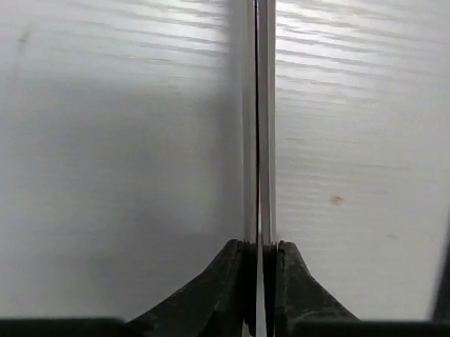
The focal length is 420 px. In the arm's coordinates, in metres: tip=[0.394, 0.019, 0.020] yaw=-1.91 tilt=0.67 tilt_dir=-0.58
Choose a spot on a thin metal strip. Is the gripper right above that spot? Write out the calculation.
Thin metal strip: at (260, 106)
Spot straight below the gripper: (262, 251)
Gap right in the image ≈ 0.000 m
Gap up in the image ≈ 0.051 m
Image right, in the arm's axes = (cos(yaw), sin(yaw)) = (cos(-1.91), sin(-1.91)) = (-0.333, -0.943)
Image up, in the arm's axes = (-sin(yaw), cos(yaw)) = (0.943, -0.333)
Move = gap right × image right + gap up × image up = 0.000 × (-0.333, -0.943) + 0.051 × (0.943, -0.333) = (0.048, -0.017) m
Target = tip + move = (0.394, 0.019) + (0.048, -0.017) = (0.442, 0.002) m
Length of the move = √(0.048² + (-0.017)²) = 0.051 m
Lined up (within 0.02 m)? 0.051 ≥ 0.02, so no
